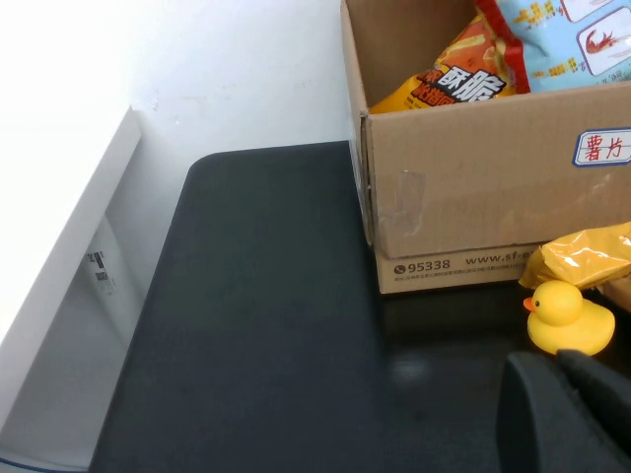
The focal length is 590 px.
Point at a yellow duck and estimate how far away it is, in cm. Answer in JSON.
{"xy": [567, 315], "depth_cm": 37.6}
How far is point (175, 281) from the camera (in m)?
0.49
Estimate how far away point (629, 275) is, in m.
0.39
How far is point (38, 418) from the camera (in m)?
0.65
